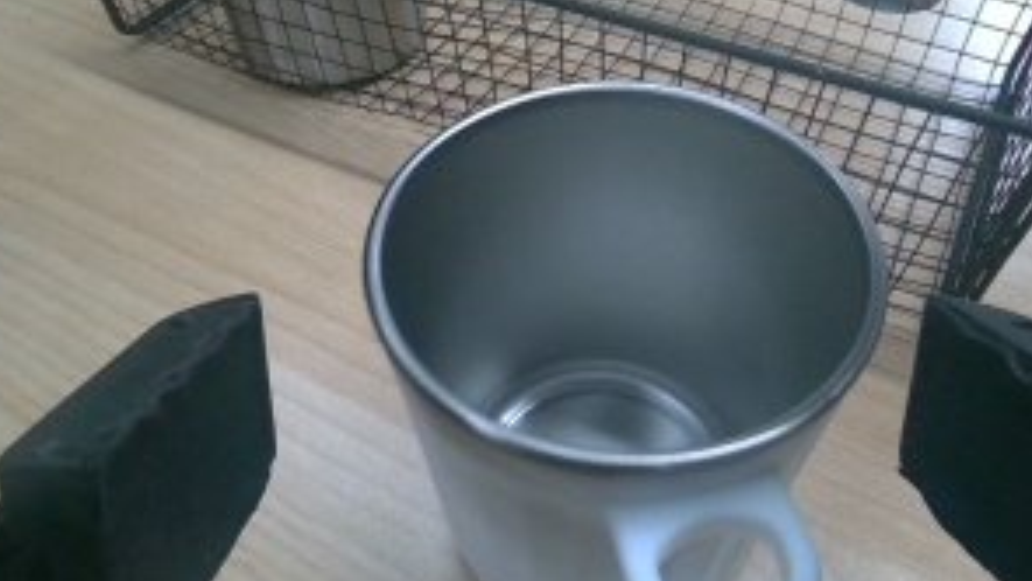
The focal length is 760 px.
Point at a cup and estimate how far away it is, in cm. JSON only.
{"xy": [627, 264], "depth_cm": 19.0}
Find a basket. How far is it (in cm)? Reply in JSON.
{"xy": [883, 5], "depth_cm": 35.3}
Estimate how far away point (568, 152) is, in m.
0.165
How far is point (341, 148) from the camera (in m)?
0.303
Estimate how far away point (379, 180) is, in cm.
29.1
